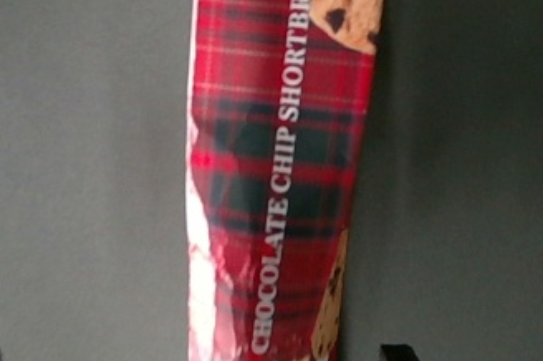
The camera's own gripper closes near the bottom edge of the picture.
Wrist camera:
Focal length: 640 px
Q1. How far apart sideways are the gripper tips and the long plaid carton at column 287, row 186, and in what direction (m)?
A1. For the long plaid carton at column 287, row 186: 0.025 m to the right.

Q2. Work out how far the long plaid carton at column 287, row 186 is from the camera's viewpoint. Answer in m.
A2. Depth: 0.156 m.

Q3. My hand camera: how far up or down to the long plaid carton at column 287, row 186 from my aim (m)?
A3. Target offset 0.043 m up.

